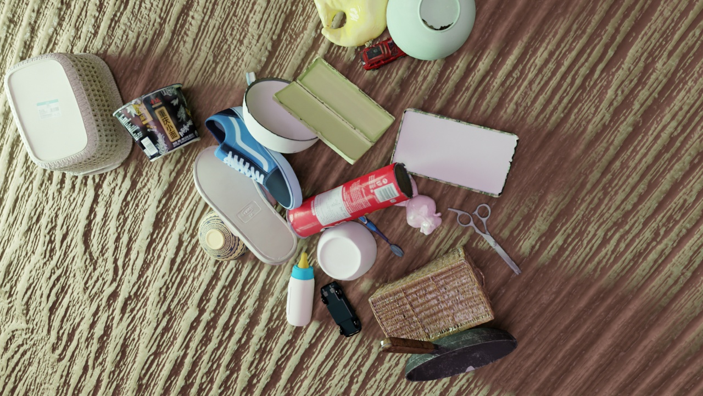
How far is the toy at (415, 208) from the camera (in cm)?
91.6
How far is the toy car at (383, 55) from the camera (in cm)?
89.0
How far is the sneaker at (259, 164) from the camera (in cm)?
92.1
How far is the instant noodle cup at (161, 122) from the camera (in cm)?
96.8
